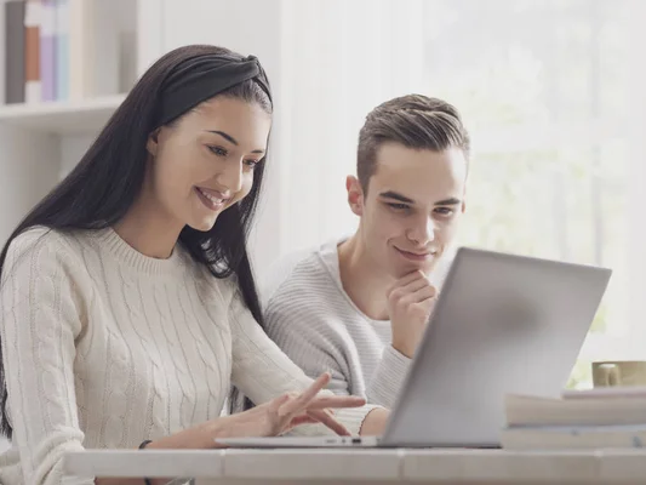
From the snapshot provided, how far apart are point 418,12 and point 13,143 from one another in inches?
45.2

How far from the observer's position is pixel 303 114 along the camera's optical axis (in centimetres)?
286

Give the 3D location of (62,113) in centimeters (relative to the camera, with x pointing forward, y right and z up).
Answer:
(297, -68, 34)

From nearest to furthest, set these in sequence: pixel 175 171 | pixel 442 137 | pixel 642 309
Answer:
pixel 175 171, pixel 442 137, pixel 642 309

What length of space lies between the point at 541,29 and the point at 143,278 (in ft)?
5.32

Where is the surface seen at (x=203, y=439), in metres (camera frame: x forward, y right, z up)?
(1.41, -0.15, -0.24)

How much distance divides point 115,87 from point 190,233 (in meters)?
1.11

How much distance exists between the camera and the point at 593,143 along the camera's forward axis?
3.00 metres

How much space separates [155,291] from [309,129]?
1.07 meters

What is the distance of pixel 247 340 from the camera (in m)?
2.00

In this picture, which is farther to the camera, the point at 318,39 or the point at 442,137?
the point at 318,39

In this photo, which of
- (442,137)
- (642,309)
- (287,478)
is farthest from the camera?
(642,309)

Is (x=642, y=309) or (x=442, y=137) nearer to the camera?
(x=442, y=137)

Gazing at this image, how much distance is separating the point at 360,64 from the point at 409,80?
164 mm

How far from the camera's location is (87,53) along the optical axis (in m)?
2.97

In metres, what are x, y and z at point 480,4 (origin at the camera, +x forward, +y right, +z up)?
(3.13, 0.43, 0.65)

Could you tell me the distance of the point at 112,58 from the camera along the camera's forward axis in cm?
302

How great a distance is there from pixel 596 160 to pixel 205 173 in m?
1.53

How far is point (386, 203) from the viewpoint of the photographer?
2085 millimetres

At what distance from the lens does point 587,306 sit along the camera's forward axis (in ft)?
3.75

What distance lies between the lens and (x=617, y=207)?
2.99 meters

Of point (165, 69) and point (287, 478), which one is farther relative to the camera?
point (165, 69)

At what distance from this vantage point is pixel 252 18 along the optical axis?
9.33ft
